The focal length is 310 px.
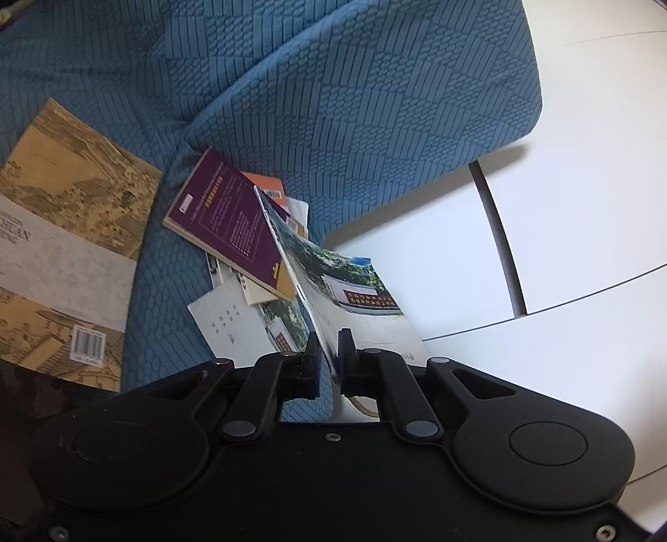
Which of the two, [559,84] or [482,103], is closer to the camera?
[482,103]

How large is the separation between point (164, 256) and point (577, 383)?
66.3 cm

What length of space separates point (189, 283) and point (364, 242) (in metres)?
0.450

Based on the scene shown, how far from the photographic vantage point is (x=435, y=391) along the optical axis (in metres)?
0.085

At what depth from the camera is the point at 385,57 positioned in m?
0.345

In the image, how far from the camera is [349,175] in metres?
0.542

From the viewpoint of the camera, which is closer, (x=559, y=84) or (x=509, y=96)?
(x=509, y=96)

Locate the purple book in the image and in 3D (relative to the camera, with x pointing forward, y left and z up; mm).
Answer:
(234, 229), at (417, 134, 48)

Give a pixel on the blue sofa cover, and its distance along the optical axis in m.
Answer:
(375, 104), 0.415 m

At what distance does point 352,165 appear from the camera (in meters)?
0.520

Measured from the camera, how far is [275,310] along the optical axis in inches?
18.68

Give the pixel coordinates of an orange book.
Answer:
(267, 186)

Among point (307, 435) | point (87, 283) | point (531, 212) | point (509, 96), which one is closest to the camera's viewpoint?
point (307, 435)

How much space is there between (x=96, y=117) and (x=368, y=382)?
1.366ft

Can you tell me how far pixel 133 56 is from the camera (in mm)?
303

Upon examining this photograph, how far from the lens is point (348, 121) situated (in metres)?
0.435

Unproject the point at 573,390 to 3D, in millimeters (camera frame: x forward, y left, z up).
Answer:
(386, -419, -217)

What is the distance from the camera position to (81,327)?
0.705 feet

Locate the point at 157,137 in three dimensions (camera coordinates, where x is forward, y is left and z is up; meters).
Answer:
(0.361, 0.241, 0.177)

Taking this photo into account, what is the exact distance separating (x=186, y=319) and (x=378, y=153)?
388 millimetres
